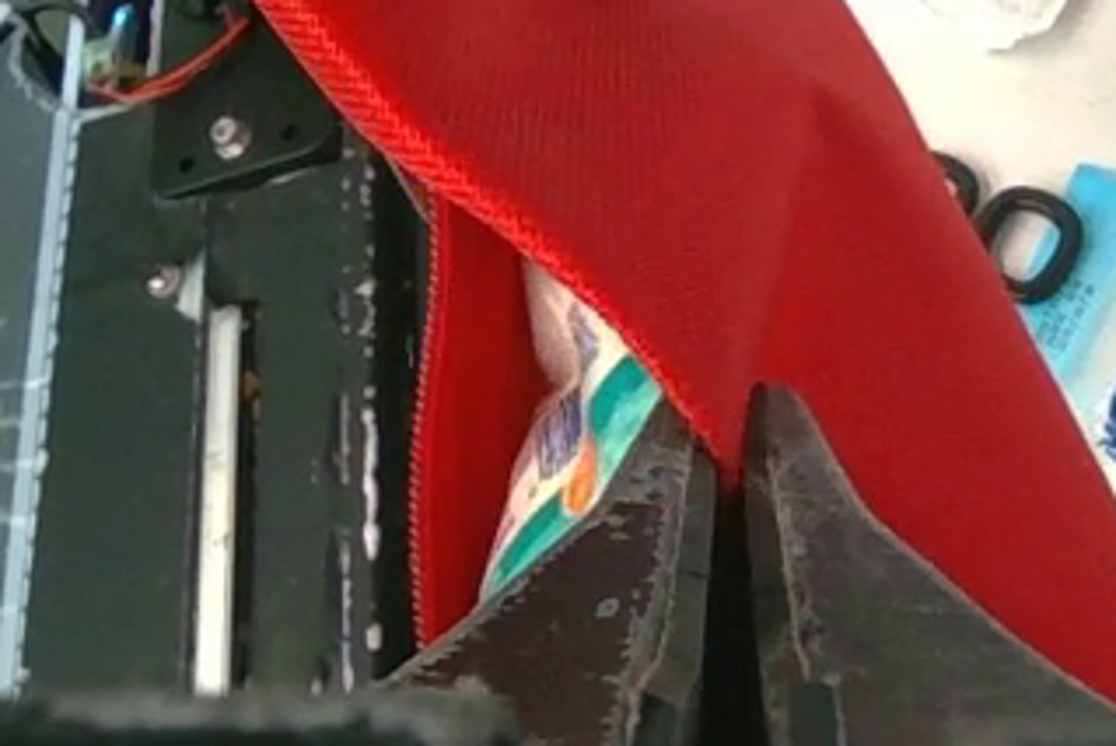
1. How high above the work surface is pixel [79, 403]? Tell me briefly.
Pixel [79, 403] is 0.0 cm above the work surface.
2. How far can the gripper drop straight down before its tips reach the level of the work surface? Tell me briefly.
To bring its tips level with the work surface, the hand must descend 24.4 cm.
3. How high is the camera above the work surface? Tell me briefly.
The lens's height over the work surface is 37.8 cm.
